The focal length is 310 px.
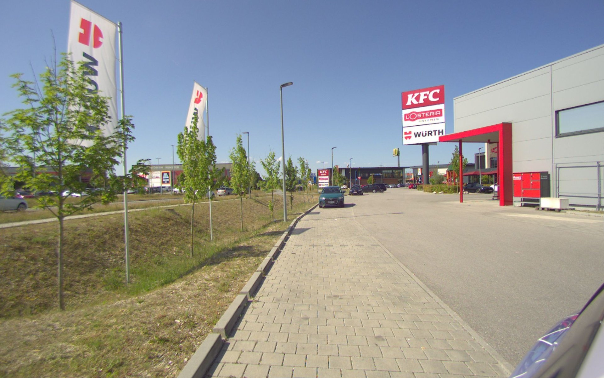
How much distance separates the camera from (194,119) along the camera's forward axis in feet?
43.9

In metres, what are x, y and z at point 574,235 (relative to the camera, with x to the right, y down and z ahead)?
(6.94, 1.21, 7.82)

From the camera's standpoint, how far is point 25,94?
19.5 ft

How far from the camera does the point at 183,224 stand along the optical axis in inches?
662

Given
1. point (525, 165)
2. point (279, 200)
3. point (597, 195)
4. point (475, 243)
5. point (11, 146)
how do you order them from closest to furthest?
point (11, 146) < point (475, 243) < point (597, 195) < point (525, 165) < point (279, 200)

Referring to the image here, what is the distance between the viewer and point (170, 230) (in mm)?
15210

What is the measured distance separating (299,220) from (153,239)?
642cm

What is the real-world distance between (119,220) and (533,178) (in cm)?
1926

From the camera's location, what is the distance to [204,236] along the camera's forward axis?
17.3 meters

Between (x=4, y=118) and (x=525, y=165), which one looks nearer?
(x=4, y=118)

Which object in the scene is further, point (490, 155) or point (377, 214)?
point (490, 155)

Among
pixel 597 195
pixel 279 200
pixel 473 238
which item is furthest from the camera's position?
pixel 279 200

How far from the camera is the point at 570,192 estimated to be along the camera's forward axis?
14245 millimetres

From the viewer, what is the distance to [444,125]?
59622 millimetres

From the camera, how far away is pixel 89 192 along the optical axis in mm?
6610

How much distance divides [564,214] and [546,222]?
2521mm

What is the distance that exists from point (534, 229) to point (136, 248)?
13.6 m

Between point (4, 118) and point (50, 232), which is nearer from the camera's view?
point (4, 118)

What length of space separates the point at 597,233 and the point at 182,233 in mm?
15555

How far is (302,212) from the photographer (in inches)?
736

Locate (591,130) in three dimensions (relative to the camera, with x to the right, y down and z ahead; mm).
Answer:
(12580, -2248, 13387)

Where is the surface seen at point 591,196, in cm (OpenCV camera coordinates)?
(1264, 47, 1344)

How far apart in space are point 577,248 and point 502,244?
1.34m
